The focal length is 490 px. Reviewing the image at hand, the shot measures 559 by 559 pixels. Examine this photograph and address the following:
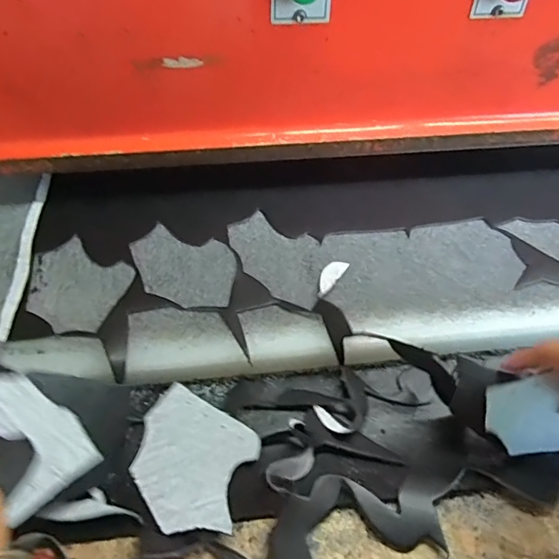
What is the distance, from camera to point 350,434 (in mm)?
431

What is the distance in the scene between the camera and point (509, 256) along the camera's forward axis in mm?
556

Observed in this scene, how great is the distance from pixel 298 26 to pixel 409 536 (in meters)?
0.480

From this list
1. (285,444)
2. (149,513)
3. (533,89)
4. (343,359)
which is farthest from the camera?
(533,89)

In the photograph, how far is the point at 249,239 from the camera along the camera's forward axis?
0.560 meters

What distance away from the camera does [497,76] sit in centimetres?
57.8

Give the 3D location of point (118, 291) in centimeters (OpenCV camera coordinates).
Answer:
(-16.5, 1.2, 50.3)

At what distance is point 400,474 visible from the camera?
404mm

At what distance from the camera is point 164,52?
50.4cm

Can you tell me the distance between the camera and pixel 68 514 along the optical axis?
36.7 cm

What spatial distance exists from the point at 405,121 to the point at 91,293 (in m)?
0.416

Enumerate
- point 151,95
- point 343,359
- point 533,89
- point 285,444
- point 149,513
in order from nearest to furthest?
1. point 149,513
2. point 285,444
3. point 343,359
4. point 151,95
5. point 533,89

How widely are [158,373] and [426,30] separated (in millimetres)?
455

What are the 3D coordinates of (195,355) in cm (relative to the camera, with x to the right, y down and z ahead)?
(-7.8, 7.1, 45.6)

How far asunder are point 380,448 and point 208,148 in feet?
1.227

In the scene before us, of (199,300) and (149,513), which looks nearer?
(149,513)

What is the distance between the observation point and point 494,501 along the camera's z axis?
1.275 feet

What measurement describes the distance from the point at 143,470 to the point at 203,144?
0.355 metres

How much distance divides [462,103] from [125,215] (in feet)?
1.540

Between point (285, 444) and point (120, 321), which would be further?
point (120, 321)

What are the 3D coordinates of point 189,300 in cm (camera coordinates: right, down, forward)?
(-9.1, 2.1, 49.8)

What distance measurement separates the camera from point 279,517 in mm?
377

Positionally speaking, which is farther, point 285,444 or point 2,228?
point 2,228
